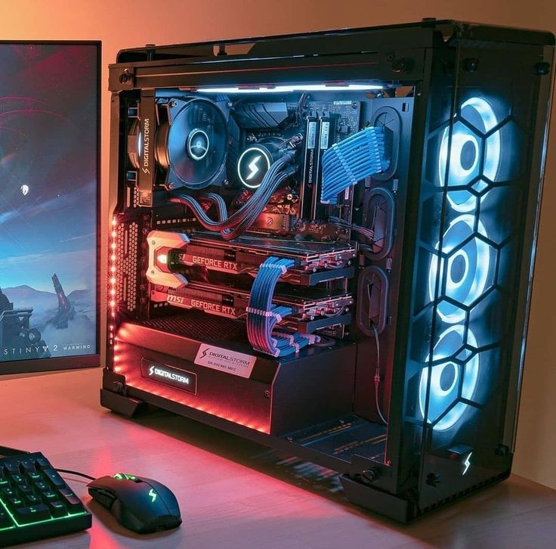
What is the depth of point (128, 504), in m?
1.010
